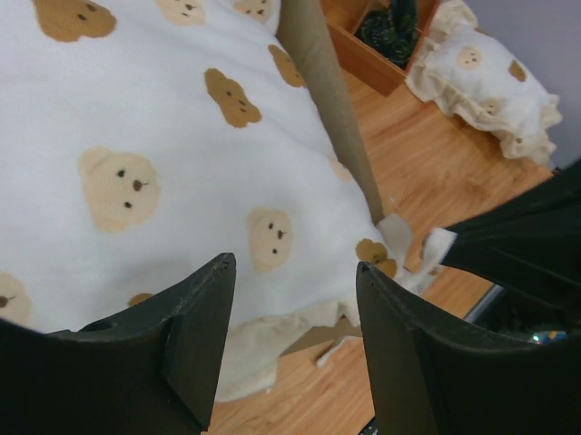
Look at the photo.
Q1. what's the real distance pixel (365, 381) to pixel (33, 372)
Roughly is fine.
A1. 401 mm

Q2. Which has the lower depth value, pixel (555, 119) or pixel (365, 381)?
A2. pixel (365, 381)

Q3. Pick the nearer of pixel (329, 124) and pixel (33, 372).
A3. pixel (33, 372)

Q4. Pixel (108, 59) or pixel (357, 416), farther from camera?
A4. pixel (357, 416)

